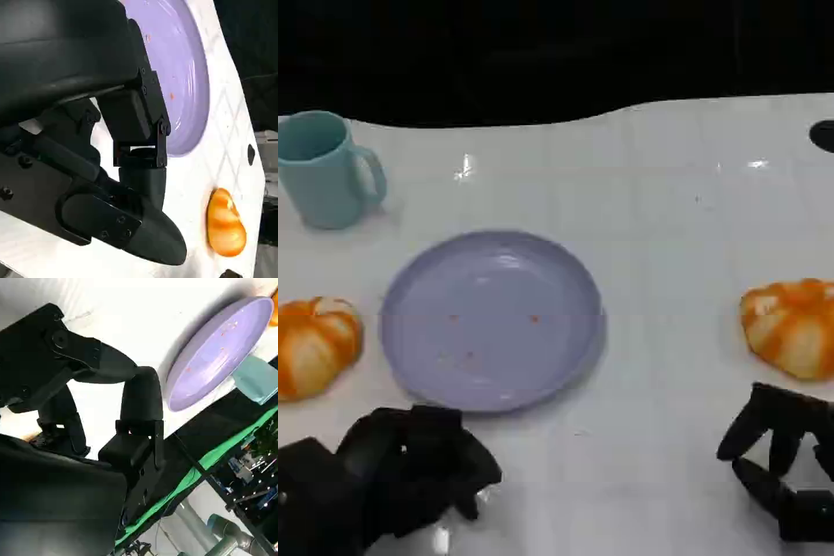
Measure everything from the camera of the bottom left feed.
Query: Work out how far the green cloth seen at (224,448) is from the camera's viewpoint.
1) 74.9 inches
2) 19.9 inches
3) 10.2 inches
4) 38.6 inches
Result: 4
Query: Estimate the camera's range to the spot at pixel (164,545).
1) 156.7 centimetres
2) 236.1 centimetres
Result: 1
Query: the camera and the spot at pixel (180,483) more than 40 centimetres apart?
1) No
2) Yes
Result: 2
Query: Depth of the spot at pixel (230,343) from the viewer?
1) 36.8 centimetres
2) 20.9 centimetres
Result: 1
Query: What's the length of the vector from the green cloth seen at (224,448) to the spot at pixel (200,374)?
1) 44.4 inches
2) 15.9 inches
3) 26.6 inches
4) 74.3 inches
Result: 3
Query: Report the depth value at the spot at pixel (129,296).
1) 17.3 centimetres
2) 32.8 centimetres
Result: 1
